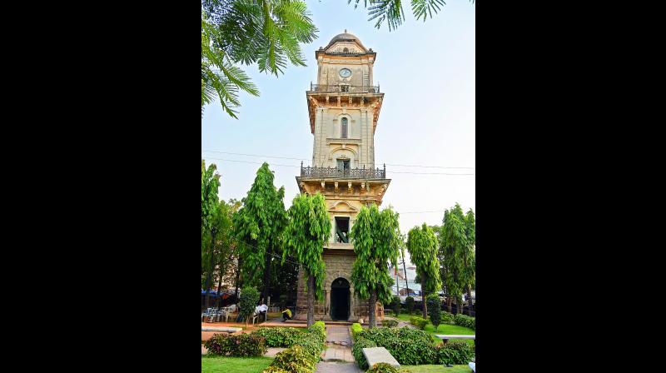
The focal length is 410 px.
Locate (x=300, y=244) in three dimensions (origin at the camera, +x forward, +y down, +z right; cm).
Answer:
(1909, 271, -154)

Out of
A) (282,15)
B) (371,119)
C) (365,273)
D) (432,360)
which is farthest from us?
(371,119)

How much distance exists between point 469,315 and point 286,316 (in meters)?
12.2

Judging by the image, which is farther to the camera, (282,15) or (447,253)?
(447,253)

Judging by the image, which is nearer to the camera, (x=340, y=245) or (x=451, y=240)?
(x=340, y=245)

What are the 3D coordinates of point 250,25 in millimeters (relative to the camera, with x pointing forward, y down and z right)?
(2010, -793, -408)

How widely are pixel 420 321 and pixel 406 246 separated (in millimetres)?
4756

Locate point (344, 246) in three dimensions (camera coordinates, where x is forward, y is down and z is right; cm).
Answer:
(2069, 302, 57)

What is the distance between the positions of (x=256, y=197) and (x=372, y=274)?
8.48m

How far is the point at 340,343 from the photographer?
1520 cm

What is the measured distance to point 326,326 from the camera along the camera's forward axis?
1945cm

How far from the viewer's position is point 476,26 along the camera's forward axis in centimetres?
99

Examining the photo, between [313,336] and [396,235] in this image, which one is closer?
[313,336]

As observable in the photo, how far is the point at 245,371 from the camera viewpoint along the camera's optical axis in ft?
32.0

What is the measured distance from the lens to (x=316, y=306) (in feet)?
67.7

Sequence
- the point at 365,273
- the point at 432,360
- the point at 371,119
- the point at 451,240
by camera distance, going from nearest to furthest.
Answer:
1. the point at 432,360
2. the point at 365,273
3. the point at 371,119
4. the point at 451,240

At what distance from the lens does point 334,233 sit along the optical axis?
822 inches

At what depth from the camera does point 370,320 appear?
1795 cm

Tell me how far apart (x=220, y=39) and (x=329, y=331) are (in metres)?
17.5

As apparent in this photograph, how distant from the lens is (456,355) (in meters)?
11.7

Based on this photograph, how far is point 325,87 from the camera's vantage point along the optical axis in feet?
72.5

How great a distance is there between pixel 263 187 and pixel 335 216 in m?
5.28

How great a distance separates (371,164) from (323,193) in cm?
291
